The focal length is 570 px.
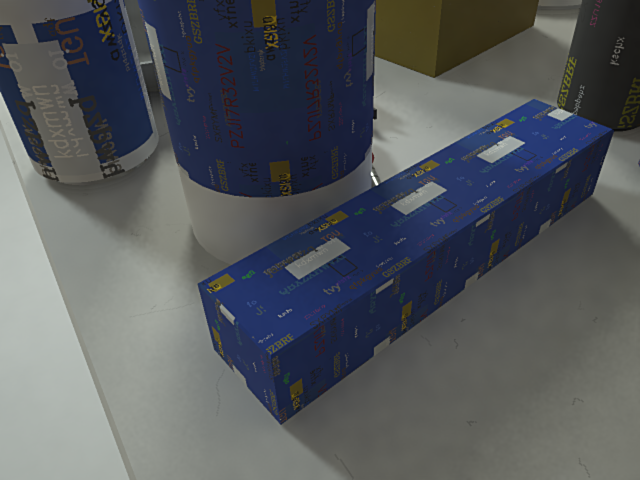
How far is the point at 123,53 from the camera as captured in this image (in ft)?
0.910

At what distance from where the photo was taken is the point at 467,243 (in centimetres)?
21.6

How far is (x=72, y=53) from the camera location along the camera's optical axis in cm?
25.7

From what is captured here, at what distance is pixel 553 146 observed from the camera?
0.248 m

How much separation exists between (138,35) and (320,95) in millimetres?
288

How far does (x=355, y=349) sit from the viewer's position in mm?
200

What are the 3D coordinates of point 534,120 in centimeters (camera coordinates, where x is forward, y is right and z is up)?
(26.6, 9.9, 5.5)

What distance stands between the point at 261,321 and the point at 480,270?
10.3cm

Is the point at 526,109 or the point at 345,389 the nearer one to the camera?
the point at 345,389

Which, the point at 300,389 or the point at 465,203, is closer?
the point at 300,389

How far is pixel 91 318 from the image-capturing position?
9.17 inches

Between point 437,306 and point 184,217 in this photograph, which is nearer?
point 437,306

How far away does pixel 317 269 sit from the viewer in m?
0.196

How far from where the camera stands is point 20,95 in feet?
0.876

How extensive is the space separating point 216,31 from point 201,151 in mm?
50

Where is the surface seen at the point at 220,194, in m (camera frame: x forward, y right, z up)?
(0.228, -0.040, 0.018)

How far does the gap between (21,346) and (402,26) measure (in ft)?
3.984
